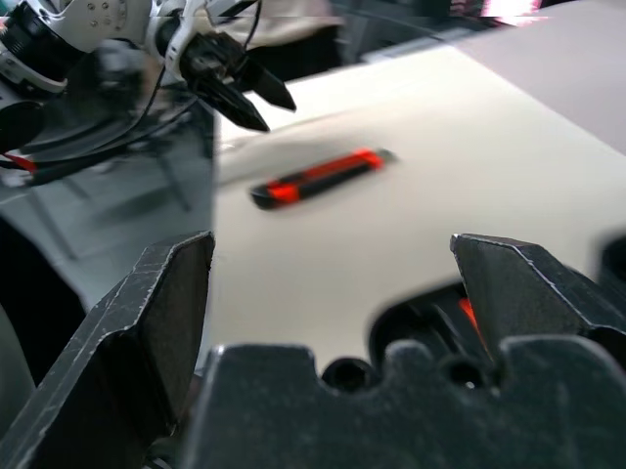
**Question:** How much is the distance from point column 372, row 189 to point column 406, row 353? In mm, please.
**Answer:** 316 millimetres

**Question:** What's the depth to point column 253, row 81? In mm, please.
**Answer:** 430 millimetres

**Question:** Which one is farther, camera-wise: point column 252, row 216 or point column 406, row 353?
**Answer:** point column 252, row 216

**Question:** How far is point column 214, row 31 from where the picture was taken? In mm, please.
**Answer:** 368 millimetres

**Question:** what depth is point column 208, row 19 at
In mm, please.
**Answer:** 360 millimetres

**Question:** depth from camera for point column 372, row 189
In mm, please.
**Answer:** 361 millimetres

